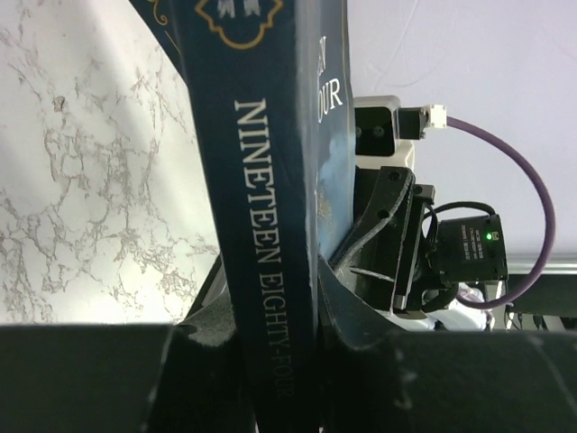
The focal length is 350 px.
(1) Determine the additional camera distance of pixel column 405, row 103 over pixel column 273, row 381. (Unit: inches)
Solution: 20.9 in.
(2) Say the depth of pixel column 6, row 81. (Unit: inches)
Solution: 8.1 in.
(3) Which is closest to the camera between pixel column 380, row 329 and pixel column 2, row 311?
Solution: Pixel column 380, row 329.
